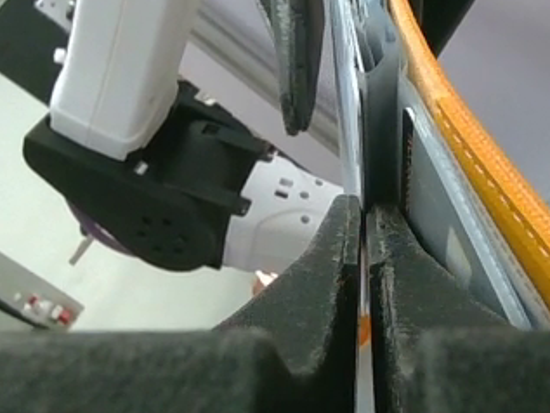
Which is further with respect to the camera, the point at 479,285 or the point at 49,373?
the point at 479,285

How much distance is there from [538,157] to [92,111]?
514mm

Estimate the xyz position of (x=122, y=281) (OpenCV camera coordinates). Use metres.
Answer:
(-0.600, 0.294, 2.879)

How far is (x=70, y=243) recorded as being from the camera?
9.327 ft

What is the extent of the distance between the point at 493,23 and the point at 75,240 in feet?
8.074

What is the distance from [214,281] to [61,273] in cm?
61.4

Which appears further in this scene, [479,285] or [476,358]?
[479,285]

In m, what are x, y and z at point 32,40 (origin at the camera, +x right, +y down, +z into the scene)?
(-0.409, -0.283, 1.191)

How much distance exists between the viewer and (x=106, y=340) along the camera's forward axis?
37 mm

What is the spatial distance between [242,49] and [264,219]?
0.368m

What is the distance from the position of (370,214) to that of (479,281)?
3.4 cm

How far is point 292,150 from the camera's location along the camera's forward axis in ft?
2.700

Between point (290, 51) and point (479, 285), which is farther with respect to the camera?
point (290, 51)

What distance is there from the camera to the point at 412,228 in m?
0.128

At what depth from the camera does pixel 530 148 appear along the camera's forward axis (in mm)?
722

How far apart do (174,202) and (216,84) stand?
0.390m

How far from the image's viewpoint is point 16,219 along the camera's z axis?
279.3 centimetres

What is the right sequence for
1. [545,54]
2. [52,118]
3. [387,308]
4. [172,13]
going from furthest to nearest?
[545,54] → [52,118] → [172,13] → [387,308]

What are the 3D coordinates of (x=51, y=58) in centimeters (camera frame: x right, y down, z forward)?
(-37.8, -25.5, 119.7)

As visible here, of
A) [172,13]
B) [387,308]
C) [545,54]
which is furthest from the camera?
[545,54]

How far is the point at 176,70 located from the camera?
1.315ft

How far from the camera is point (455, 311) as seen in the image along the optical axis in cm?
8.3

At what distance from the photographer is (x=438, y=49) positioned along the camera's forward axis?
0.611ft
